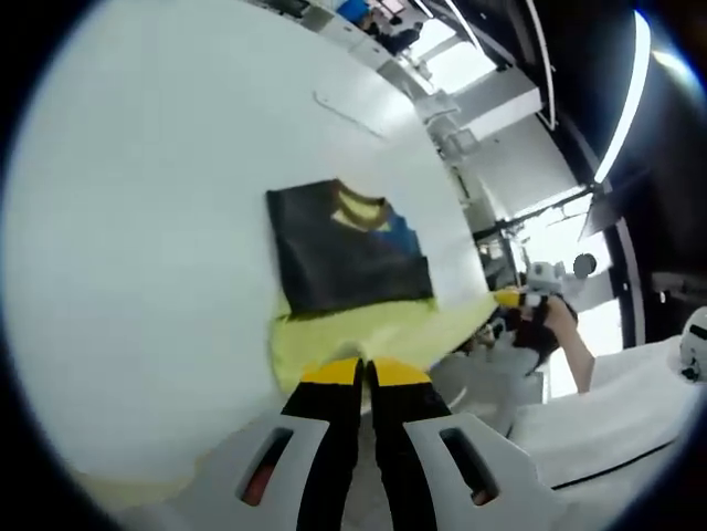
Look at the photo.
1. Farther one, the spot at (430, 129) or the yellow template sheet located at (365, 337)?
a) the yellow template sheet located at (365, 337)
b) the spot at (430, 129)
b
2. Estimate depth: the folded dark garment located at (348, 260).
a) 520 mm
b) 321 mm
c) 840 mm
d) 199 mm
b
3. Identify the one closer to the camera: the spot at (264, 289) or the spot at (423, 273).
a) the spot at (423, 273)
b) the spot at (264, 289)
b
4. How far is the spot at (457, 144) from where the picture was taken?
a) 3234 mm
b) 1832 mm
a
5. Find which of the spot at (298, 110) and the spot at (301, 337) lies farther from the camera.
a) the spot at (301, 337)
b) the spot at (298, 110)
b
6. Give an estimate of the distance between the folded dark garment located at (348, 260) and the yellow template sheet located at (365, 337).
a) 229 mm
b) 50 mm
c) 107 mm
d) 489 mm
c
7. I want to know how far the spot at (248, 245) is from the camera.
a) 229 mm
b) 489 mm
a
